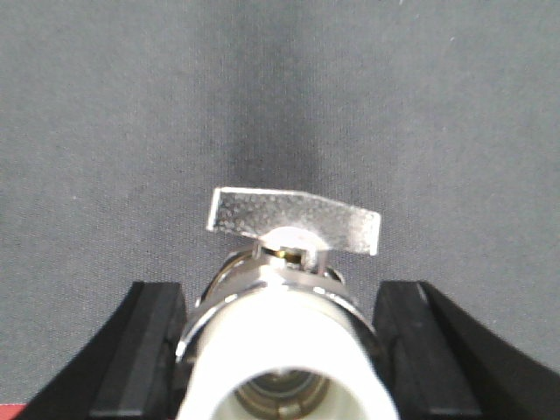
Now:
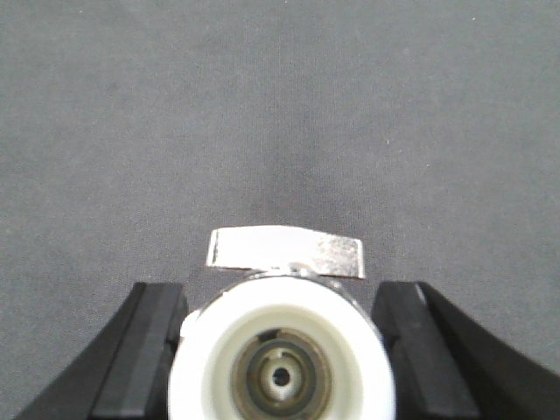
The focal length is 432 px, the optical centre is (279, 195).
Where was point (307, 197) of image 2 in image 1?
[286, 89]
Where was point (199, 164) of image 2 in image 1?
[133, 39]
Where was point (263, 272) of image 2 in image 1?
moved
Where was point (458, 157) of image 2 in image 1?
[494, 31]
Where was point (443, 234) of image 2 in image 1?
[461, 142]
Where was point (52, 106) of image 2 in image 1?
out of view
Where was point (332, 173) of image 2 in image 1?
[321, 54]
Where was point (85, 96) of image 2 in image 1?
out of view
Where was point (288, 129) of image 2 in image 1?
out of view
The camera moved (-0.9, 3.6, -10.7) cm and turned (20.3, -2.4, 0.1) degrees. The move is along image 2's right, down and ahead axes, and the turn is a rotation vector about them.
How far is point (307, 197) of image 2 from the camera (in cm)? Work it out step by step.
In image 1: (286, 89)
Lens distortion: small
Corrected for the turn = (286, 89) rotated by (-20.3, 2.4, -0.1) degrees = (304, 244)
Shift in y = 244 - 197 = 47 px
Pixels from centre = 244 - 195 = 49 px
Depth = (focal length * move down - pixels from centre * move ahead) / shift = (432 * 3.6 - 49 * (-10.7)) / 47 = (1555.2 - (-524.3)) / 47 = 2079.5 / 47 = 44.2 cm
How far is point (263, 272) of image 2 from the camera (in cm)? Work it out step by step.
In image 1: it moved, so can't triangulate
Depth by eye ≈ 9.9 cm
